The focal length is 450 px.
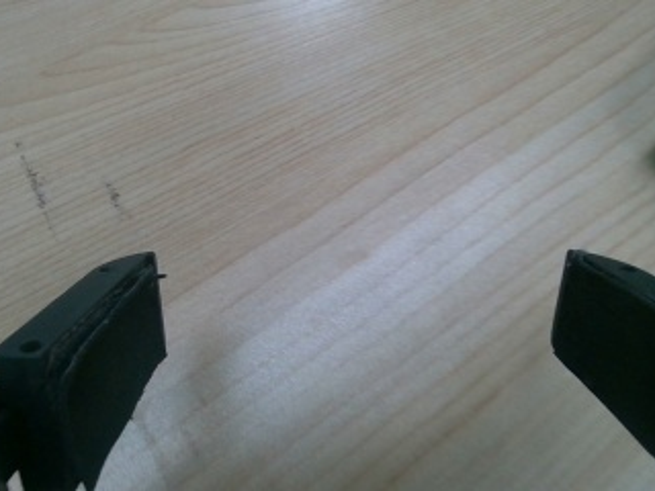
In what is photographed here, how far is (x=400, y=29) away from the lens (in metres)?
0.175

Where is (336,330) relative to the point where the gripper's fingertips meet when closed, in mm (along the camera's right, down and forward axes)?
(-2, 17, 13)

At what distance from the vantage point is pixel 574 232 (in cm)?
14.2

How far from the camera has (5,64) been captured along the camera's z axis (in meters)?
0.160

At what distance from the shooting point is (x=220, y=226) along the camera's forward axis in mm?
138

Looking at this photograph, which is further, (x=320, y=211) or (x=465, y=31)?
(x=465, y=31)

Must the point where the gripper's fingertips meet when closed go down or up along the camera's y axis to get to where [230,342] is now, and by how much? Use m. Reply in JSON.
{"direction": "down", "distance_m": 0.020}

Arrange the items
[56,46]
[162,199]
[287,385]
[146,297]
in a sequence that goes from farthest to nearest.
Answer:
[56,46] > [162,199] > [287,385] > [146,297]

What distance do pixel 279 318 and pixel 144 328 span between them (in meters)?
0.049

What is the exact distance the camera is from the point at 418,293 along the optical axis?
0.434 ft

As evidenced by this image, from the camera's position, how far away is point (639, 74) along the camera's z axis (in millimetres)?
170

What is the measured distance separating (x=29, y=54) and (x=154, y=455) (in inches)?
6.02

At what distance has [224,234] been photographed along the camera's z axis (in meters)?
0.137

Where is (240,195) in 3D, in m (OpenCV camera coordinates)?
(-0.028, -0.016, 0.143)

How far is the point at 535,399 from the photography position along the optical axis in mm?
122

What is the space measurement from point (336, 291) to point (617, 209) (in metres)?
0.096

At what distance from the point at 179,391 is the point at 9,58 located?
0.469ft

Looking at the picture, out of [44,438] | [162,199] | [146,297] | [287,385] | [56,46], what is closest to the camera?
[44,438]

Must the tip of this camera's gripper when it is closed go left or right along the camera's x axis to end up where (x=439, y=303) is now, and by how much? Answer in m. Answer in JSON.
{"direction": "right", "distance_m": 0.028}

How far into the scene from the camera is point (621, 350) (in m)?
0.077

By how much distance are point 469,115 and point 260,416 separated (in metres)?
0.121

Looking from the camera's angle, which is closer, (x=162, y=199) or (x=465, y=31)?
(x=162, y=199)

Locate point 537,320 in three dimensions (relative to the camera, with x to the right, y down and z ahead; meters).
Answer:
(0.061, 0.022, 0.131)

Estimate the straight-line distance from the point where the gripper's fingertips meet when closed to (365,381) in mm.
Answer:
31

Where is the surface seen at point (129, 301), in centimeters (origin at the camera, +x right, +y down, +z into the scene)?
(-3.5, 1.0, 7.8)

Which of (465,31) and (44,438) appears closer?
(44,438)

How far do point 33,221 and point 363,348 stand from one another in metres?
0.109
